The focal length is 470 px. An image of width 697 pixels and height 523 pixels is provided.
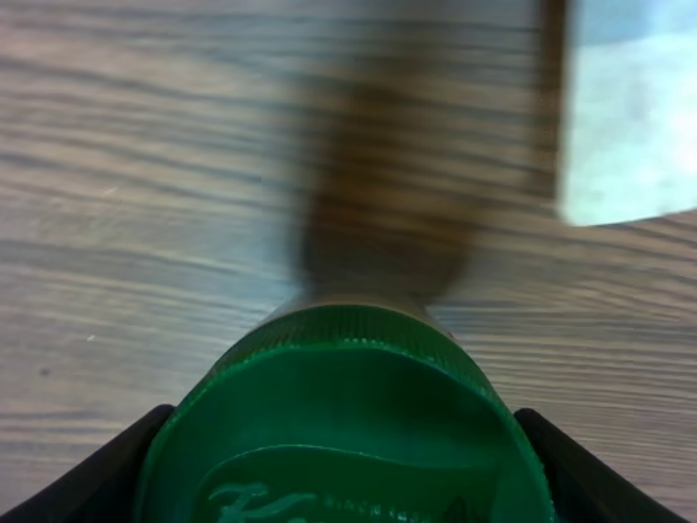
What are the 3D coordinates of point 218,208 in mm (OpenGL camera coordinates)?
(-43, 18, -157)

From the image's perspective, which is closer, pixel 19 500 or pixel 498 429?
pixel 498 429

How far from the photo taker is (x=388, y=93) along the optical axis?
133 mm

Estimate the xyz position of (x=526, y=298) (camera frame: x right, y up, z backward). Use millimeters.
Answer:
(63, -13, -166)

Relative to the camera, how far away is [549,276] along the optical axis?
161 mm

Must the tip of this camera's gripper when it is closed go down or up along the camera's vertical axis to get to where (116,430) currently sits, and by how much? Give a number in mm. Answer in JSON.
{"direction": "down", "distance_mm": 47}

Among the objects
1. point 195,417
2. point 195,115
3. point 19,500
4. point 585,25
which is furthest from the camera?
point 19,500

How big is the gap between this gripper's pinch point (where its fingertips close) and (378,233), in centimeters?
7.7

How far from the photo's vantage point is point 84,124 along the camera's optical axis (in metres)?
0.146

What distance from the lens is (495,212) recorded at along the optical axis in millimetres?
150

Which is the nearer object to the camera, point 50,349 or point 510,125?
point 510,125

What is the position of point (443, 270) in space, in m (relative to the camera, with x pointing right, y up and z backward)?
(0.033, -0.003, -0.163)

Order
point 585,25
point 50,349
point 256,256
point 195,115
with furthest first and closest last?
point 50,349
point 256,256
point 195,115
point 585,25

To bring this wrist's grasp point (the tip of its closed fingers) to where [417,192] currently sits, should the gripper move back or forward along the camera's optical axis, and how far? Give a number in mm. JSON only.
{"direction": "forward", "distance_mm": 54}

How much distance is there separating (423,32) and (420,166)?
0.122 feet

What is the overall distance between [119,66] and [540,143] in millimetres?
124

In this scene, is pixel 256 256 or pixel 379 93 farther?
pixel 256 256

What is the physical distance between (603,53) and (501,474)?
0.109 metres

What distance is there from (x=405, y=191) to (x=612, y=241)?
6.9 cm

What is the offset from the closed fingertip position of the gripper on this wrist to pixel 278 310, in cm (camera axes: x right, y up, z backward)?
(-2.6, 1.6, -8.1)

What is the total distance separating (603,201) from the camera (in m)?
0.143

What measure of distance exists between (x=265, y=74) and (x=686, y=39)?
0.362 feet

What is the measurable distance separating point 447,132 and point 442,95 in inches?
0.43

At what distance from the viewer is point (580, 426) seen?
0.646 feet

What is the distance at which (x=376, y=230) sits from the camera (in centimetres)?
15.7

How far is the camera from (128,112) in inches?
5.62

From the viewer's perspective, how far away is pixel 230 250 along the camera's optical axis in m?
0.166
